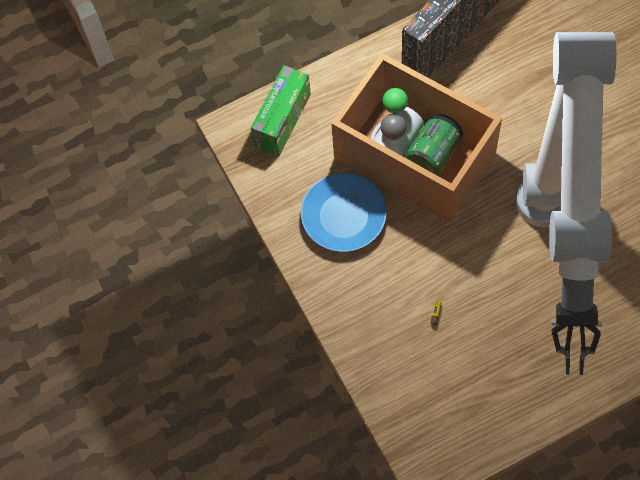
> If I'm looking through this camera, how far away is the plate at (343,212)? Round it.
around 305 centimetres
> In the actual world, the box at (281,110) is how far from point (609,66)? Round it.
around 89 centimetres
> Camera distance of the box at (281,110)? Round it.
around 305 centimetres
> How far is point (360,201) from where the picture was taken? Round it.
around 306 centimetres
